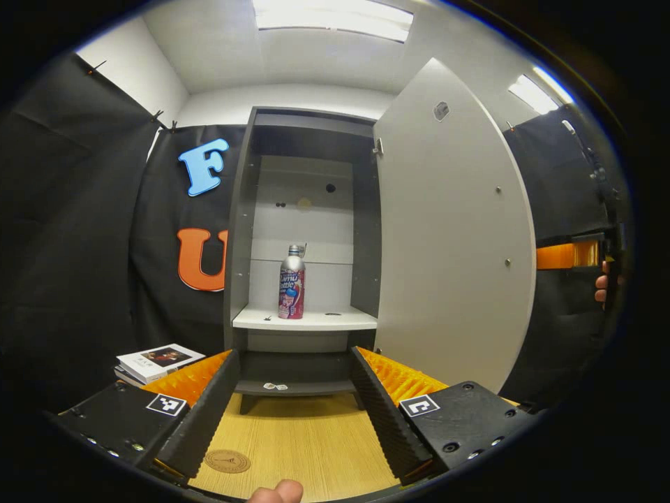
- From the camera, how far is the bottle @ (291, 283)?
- roughly 19.5 inches
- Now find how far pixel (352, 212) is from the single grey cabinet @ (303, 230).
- roughly 7.3 inches
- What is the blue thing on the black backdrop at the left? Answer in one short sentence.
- It is a decorative letter F.
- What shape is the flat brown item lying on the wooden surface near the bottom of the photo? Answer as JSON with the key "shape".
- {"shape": "round"}
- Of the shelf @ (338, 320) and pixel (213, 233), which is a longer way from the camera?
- pixel (213, 233)
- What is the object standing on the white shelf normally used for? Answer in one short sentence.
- It is normally used for holding a drink.
